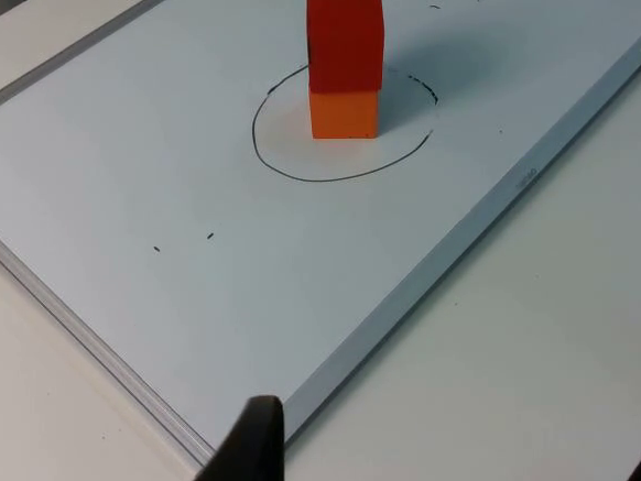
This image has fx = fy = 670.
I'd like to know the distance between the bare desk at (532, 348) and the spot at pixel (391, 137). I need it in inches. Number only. 7.5
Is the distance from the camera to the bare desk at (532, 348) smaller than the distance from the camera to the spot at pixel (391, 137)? Yes
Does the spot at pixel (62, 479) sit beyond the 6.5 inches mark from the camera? Yes
